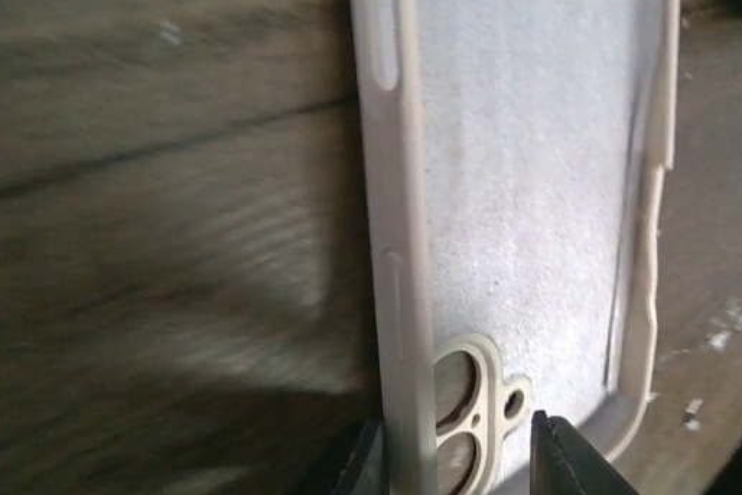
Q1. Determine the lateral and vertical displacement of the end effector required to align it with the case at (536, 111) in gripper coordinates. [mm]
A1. It's 15 millimeters right and 49 millimeters up in the gripper's frame.

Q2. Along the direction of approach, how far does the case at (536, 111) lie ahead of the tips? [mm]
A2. It's 38 millimeters.

